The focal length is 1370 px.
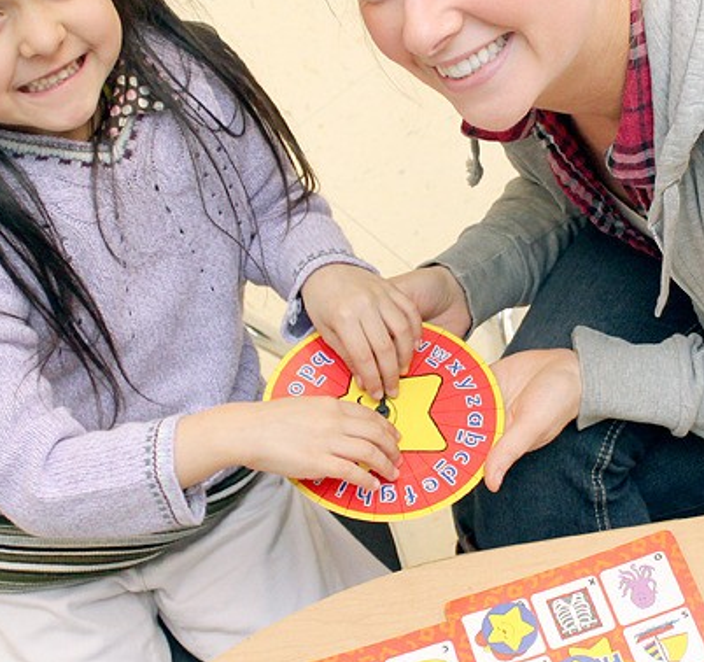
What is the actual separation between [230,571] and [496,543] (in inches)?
10.7

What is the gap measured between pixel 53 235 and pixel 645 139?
1.75 feet

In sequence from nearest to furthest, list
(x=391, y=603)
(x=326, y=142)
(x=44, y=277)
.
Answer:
(x=391, y=603) < (x=44, y=277) < (x=326, y=142)

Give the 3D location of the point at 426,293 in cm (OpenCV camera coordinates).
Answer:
(8, -4, 139)

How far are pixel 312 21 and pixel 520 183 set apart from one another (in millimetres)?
911

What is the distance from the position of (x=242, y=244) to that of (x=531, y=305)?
1.07 ft

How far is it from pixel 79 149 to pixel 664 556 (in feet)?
2.09

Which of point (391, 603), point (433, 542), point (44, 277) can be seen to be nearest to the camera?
point (391, 603)

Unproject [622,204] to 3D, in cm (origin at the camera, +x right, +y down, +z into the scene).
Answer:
(27, -13, 136)

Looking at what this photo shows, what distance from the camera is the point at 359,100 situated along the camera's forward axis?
7.36ft

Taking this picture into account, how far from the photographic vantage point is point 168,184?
131cm

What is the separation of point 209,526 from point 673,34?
2.16 feet

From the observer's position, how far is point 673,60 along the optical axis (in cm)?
106

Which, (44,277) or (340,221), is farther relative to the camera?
(340,221)

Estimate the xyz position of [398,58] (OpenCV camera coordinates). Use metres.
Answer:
(0.04, -0.22, 1.11)

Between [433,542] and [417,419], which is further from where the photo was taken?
[433,542]

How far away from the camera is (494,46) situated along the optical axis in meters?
1.07

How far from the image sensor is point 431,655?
99 centimetres

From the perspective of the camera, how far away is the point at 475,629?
1.00 metres

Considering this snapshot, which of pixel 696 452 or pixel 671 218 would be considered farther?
pixel 696 452

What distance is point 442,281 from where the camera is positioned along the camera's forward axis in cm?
141

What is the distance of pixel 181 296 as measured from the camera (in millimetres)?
1335

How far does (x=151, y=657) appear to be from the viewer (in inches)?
53.4
